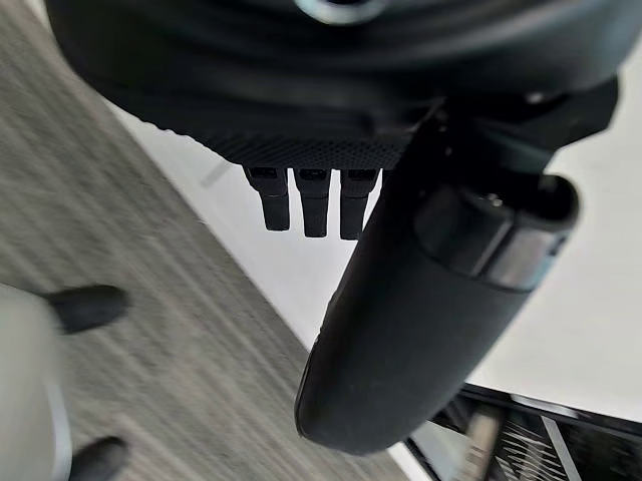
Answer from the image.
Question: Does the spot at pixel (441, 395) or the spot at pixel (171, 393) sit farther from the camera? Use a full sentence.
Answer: Checking the spot at pixel (441, 395) against the spot at pixel (171, 393), the farther from the camera turns out to be the spot at pixel (171, 393).

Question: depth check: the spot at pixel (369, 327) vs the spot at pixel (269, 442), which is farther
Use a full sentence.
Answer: Ranking the spot at pixel (369, 327) and the spot at pixel (269, 442) by depth, the farther comes out as the spot at pixel (269, 442).

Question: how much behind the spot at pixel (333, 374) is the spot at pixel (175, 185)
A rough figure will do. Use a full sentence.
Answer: The depth offset of the spot at pixel (175, 185) relative to the spot at pixel (333, 374) is 54 centimetres.

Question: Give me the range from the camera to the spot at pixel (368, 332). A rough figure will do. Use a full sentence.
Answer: The range from the camera to the spot at pixel (368, 332) is 6 centimetres.

